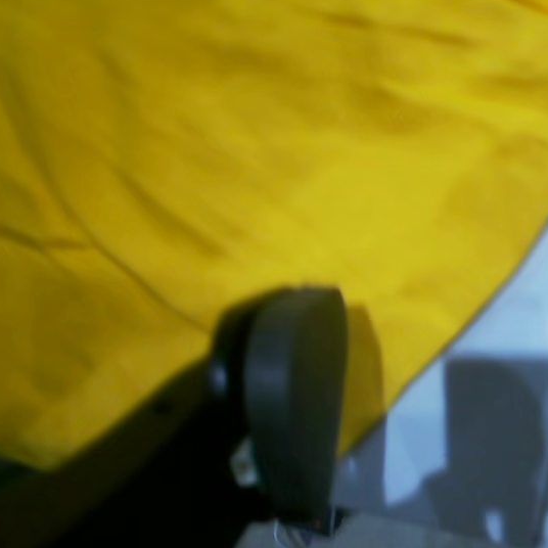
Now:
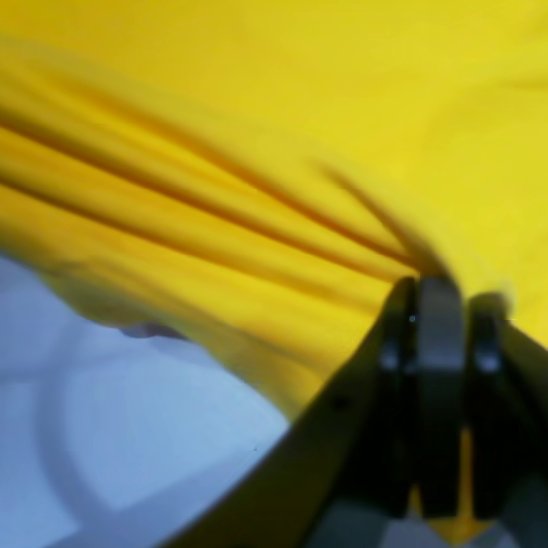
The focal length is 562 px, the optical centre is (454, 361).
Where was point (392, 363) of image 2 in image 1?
on the gripper
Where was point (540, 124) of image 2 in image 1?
out of view
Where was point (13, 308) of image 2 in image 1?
out of view
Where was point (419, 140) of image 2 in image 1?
out of view
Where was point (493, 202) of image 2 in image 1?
out of view
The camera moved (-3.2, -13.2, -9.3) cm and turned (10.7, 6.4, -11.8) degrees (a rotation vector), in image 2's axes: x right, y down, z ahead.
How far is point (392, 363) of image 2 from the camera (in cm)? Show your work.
Same point in image 1: it moves with the camera, so can't triangulate
Depth by eye ≈ 9.6 cm
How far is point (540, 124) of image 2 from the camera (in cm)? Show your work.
Same point in image 1: out of view, so can't triangulate
Depth by eye ≈ 19.3 cm
